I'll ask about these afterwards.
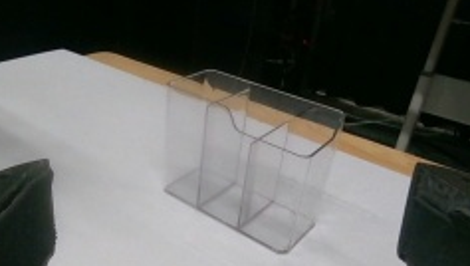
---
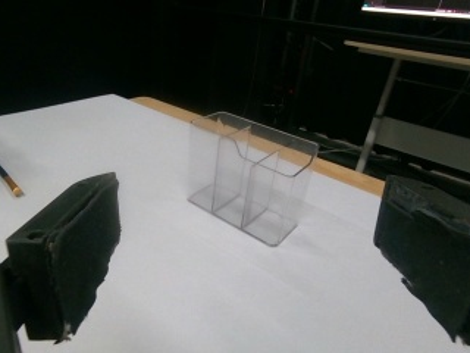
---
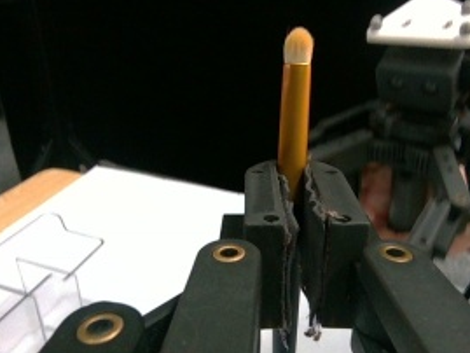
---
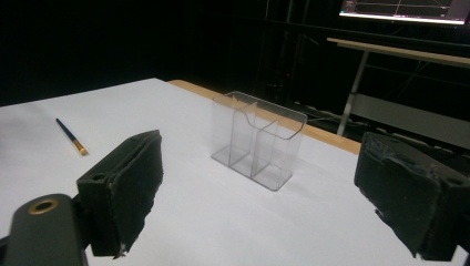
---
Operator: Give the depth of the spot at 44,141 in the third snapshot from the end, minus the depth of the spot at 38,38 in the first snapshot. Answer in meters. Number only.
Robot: -0.82
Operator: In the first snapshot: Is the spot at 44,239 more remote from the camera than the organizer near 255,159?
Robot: No
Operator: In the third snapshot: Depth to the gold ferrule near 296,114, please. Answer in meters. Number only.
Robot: 0.09
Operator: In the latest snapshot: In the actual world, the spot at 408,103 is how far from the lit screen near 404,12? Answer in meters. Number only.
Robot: 0.72
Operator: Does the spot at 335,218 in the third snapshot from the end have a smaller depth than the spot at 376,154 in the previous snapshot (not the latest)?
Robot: No
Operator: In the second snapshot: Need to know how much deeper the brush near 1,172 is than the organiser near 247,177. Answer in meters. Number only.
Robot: 0.06
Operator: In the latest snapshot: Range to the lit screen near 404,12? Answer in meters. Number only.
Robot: 1.29
